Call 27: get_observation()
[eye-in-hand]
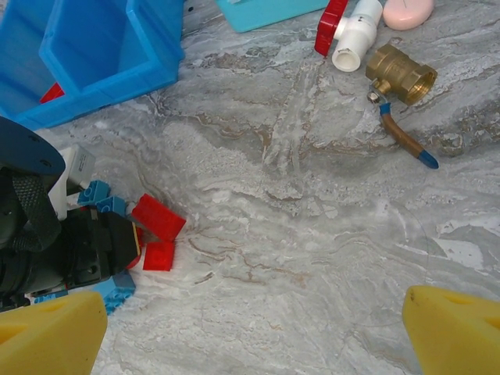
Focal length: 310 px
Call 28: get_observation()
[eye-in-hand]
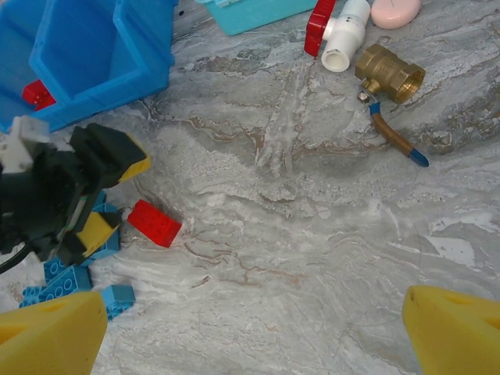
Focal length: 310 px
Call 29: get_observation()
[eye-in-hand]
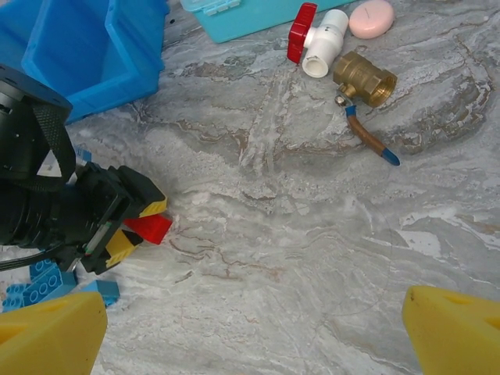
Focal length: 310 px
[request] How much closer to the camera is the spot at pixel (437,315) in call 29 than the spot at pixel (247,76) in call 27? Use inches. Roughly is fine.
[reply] 13
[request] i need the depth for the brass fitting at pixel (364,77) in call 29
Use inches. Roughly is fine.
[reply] 12
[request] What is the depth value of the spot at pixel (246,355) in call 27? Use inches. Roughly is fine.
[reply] 11
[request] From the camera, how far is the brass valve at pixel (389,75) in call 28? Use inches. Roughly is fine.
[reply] 11
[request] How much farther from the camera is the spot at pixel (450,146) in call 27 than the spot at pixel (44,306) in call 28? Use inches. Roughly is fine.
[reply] 8
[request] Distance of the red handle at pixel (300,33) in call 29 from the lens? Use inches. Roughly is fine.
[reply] 14
